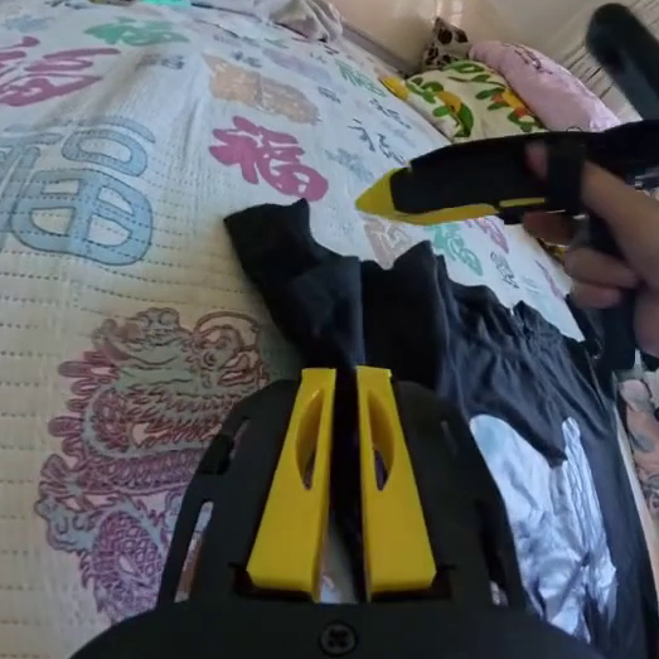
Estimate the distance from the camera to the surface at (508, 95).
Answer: ~97.8 cm
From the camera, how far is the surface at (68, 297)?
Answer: ~14.5 cm
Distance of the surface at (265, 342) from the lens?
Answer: ~20.0 cm
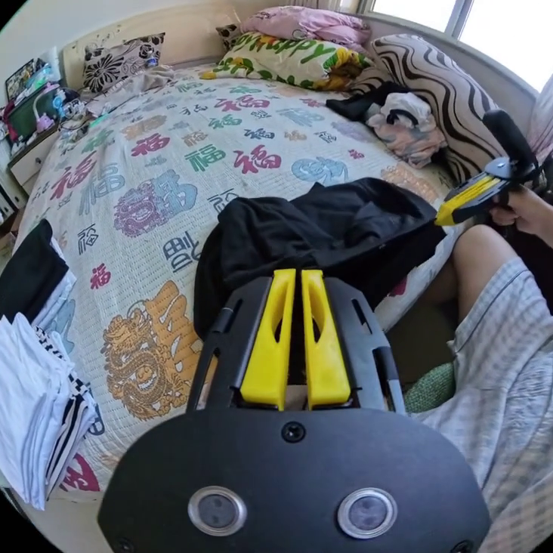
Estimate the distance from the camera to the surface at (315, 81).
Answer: ~75.5 cm
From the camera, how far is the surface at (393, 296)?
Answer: ~34.2 cm
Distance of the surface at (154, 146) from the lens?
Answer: ~49.5 cm
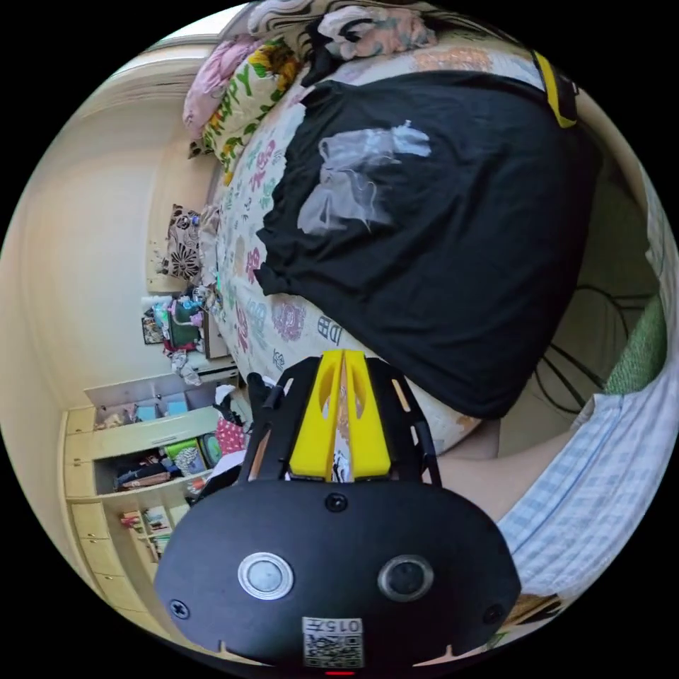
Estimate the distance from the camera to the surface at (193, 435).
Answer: ~164.1 cm
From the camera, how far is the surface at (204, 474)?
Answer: ~135.9 cm
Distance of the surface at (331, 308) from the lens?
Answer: ~35.2 cm
